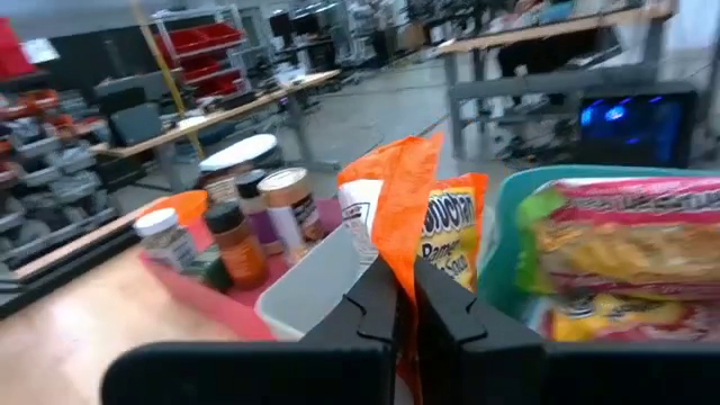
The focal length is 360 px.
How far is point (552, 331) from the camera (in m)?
0.23
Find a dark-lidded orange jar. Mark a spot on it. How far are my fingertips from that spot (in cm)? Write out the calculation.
Where the fingertips would meet: pixel (396, 266), depth ≈ 10.9 cm
Dark-lidded orange jar: pixel (228, 225), depth ≈ 40.8 cm
Forward = object depth − fingertip depth = 40.8 − 10.9 = 29.9 cm
Right of the fingertips ≈ -16.0 cm
Down from the fingertips ≈ 0.5 cm
Distance = √(forward² + right² + down²) = √(29.9² + (-16.0)² + 0.5²) = 33.9 cm
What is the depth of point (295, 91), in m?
2.81
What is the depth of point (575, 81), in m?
2.06
